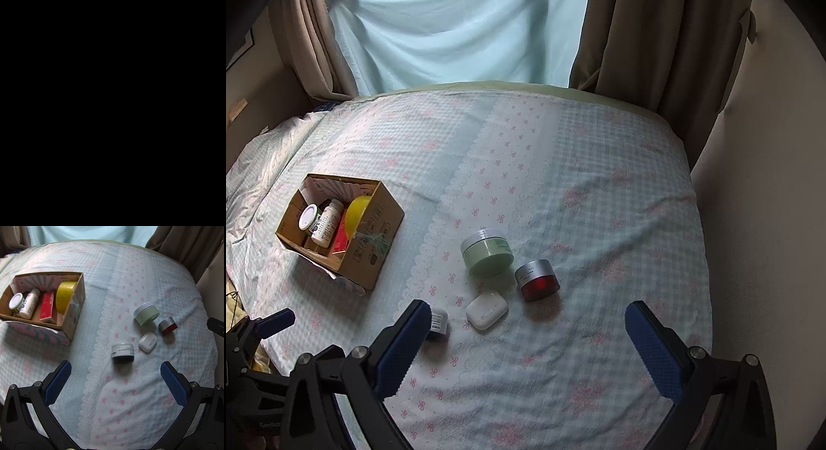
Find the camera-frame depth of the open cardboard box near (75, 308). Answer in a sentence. The depth is 25.2 cm.
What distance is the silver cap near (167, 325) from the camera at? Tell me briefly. Depth: 27.9 cm.
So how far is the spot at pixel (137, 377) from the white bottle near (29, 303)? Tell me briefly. Looks like 40.1 cm.
